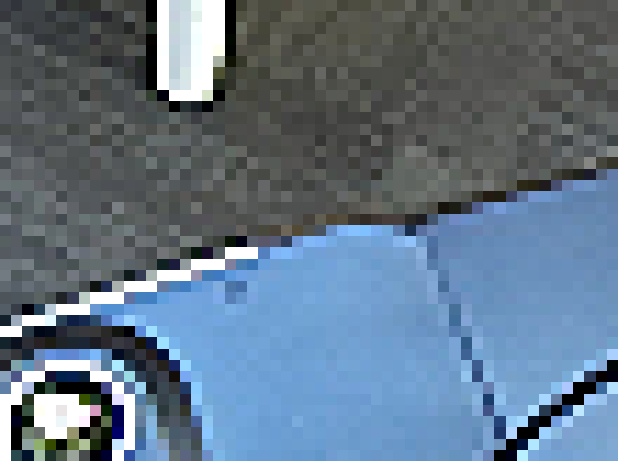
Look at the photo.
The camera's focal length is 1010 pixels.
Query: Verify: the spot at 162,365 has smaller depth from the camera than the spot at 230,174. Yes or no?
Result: Yes.
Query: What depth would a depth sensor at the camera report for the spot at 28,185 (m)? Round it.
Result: 0.78 meters.
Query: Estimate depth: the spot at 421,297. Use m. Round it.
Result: 0.49 meters.
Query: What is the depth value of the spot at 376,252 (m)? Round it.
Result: 0.50 meters.
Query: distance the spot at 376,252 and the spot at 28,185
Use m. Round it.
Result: 0.36 meters.
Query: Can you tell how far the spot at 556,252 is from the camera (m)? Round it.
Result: 0.56 meters.
